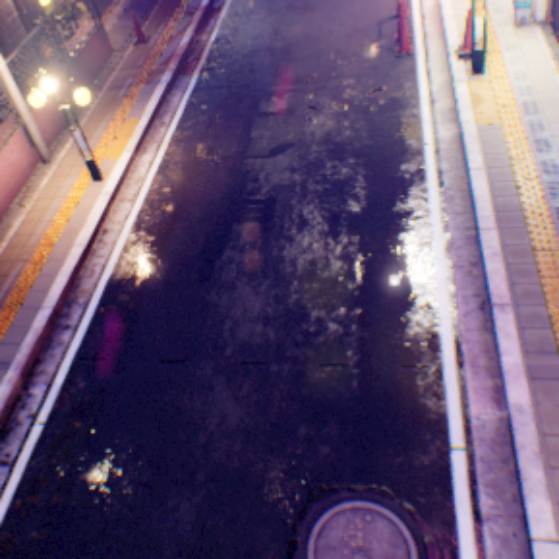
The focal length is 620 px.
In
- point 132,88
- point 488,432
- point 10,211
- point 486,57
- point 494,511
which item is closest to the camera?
point 494,511

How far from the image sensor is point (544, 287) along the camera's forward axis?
814 cm

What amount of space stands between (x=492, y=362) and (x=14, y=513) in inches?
232

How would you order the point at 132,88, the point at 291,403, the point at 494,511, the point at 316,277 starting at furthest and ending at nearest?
1. the point at 132,88
2. the point at 316,277
3. the point at 291,403
4. the point at 494,511

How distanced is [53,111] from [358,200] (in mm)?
7253

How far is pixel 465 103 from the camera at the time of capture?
1117 centimetres

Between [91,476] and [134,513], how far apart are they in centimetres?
77

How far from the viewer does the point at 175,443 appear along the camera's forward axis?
772 cm

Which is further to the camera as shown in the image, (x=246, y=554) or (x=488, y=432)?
(x=488, y=432)

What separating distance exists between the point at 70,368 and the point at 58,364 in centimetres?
22

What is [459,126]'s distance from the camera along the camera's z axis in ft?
35.9

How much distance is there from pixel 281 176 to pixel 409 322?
388cm

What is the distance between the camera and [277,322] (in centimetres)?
874

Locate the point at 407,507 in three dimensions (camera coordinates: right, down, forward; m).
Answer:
(1.24, 2.25, 6.82)

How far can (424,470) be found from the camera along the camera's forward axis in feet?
23.1

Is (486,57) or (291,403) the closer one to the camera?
(291,403)

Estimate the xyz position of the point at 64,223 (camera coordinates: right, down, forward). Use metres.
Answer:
(-3.93, -1.04, 10.85)

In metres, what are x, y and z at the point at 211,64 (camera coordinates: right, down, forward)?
(-1.70, -5.35, 14.67)

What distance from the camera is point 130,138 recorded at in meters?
12.5

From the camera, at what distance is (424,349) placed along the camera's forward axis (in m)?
8.07

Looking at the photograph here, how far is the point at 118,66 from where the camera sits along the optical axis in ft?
49.8

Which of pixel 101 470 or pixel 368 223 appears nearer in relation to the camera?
pixel 101 470

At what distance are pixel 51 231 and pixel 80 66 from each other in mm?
5416
